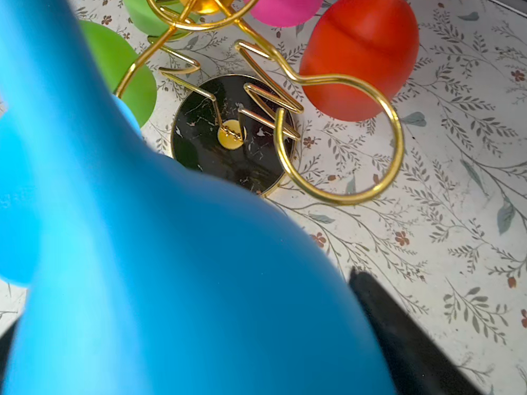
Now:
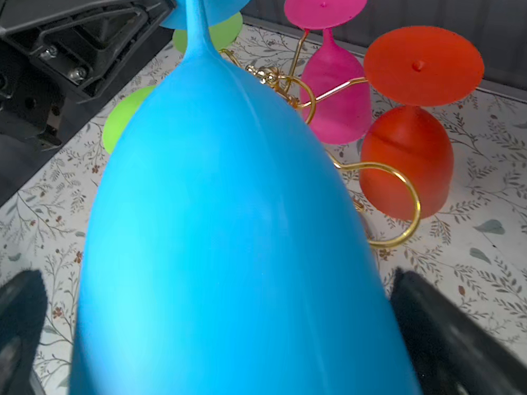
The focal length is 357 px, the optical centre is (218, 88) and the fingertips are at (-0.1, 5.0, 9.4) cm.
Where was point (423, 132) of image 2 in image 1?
[395, 25]
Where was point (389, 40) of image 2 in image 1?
out of view
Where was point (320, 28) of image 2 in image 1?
out of view
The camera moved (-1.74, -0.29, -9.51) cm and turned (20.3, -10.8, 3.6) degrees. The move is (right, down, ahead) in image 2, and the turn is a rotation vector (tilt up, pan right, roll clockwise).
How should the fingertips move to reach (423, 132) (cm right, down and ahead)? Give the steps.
Match in image 1: (395, 25)
Lens distortion: small
Without the rotation = (395, 25) rotated by (-20.3, 10.8, -3.6) degrees = (487, 139)
Parallax in x = 487 - 423 = 64 px
Pixels from centre = 487 - 218 = 269 px
Depth = (focal length * move right - pixels from centre * move ahead) / parallax = (357 * (-1.74) - 269 * (-9.51)) / 64 = (-621.18 - (-2558.19)) / 64 = 1937.01 / 64 = 30.3 cm
Right of the camera: about 17.5 cm
Down from the camera: about 3.5 cm
Offset = (right, down, depth) - fingertips = (17.5, 3.5, 30.3) - (-0.1, 5.0, 9.4) = (17.6, -1.5, 20.9) cm
Between the fingers? no
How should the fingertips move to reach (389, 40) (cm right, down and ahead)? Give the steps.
Match in image 1: out of view, so can't triangulate
Depth: about 28.1 cm
Right of the camera: about 13.6 cm
Down from the camera: about -3.5 cm
Offset = (right, down, depth) - fingertips = (13.6, -3.5, 28.1) - (-0.1, 5.0, 9.4) = (13.7, -8.5, 18.7) cm
Between the fingers? no
